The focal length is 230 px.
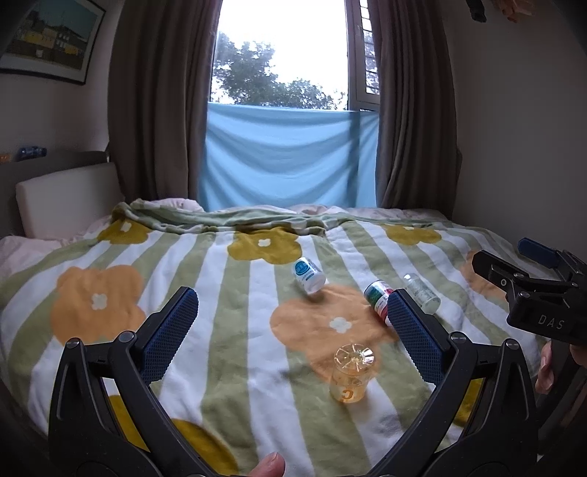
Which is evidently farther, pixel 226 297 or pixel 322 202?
pixel 322 202

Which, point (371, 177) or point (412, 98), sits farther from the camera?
point (371, 177)

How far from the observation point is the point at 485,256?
128mm

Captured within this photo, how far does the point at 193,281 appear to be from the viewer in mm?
531

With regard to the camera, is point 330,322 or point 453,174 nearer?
point 330,322

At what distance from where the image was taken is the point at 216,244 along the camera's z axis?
71.7 centimetres

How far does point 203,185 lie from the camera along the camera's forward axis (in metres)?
1.24

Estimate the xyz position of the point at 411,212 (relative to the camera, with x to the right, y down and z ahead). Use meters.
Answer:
(0.677, -0.074, 1.170)

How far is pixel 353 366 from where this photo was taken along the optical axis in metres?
0.25

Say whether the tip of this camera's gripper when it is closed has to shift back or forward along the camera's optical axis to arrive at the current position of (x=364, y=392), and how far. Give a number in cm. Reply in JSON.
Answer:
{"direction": "forward", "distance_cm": 12.7}

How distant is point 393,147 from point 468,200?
0.60 meters

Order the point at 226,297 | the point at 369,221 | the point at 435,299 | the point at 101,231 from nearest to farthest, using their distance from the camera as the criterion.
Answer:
the point at 435,299
the point at 226,297
the point at 101,231
the point at 369,221

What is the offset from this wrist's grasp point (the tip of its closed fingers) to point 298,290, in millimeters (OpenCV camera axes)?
(12, 125, 411)

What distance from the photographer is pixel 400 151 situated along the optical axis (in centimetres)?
113.3

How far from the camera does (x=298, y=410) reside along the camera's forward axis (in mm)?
241

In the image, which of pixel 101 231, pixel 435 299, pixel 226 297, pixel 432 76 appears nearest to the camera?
pixel 435 299

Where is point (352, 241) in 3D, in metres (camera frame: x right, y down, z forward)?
(0.205, 0.056, 0.773)

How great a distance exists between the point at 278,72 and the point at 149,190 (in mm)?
1003

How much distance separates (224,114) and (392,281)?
1.17 metres

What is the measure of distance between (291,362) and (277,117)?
47.96 inches

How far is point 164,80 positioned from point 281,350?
1.21 metres

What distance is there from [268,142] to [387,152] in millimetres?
689

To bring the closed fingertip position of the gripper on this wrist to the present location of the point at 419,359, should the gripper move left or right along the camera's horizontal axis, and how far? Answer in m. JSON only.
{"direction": "right", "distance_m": 0.052}

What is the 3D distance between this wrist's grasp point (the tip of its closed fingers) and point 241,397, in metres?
0.25

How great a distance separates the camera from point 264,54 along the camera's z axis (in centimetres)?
107.8

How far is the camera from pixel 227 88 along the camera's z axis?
1.11m

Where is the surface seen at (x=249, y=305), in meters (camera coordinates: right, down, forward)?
(-0.098, 0.179, 0.477)
